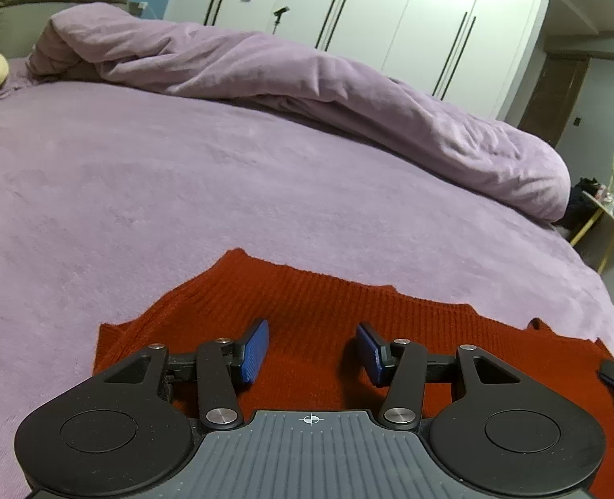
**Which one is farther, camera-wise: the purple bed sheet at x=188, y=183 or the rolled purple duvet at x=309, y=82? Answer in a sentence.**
Ranking the purple bed sheet at x=188, y=183 and the rolled purple duvet at x=309, y=82 by depth, the farther comes out as the rolled purple duvet.

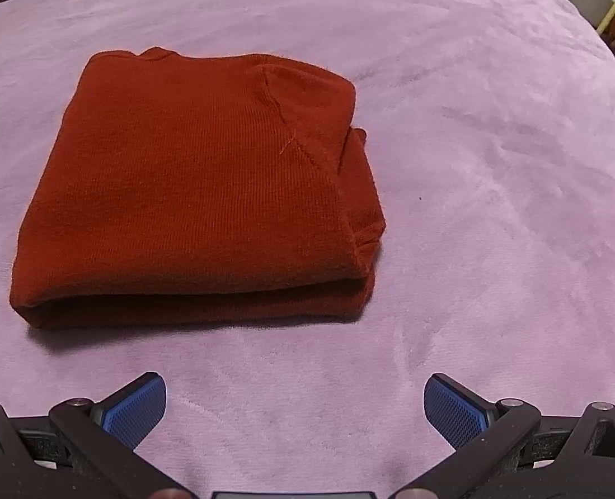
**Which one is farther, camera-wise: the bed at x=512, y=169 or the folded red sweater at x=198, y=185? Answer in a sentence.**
Ranking the bed at x=512, y=169 and the folded red sweater at x=198, y=185 by depth, the farther comes out as the bed.

